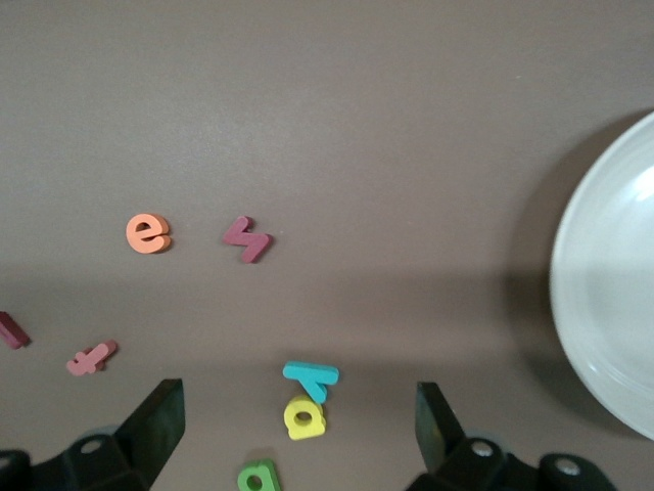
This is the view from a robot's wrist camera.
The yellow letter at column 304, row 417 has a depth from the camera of 261 mm.
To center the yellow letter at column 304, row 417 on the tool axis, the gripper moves 5 mm left and 64 mm down.
